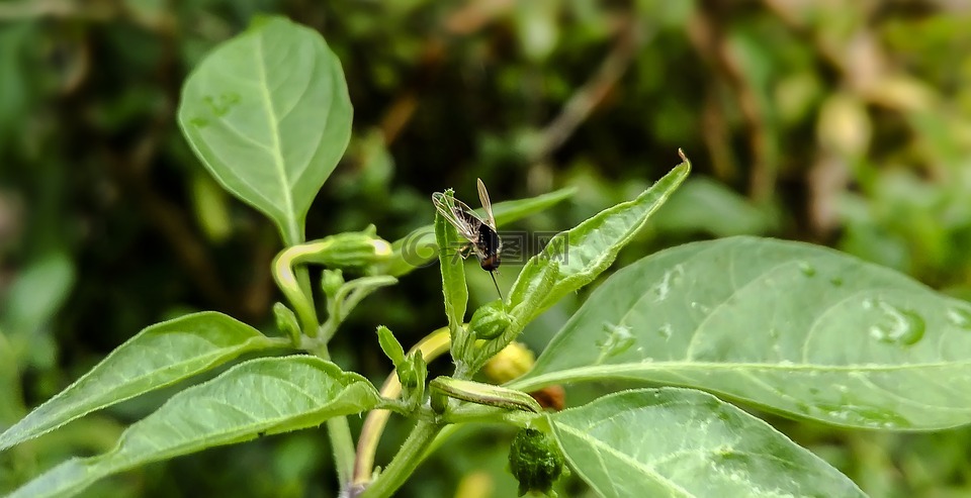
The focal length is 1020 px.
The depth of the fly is 95 millimetres.
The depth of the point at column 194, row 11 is 184 millimetres.
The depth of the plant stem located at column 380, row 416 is 92 millimetres.
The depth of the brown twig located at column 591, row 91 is 209 millimetres.
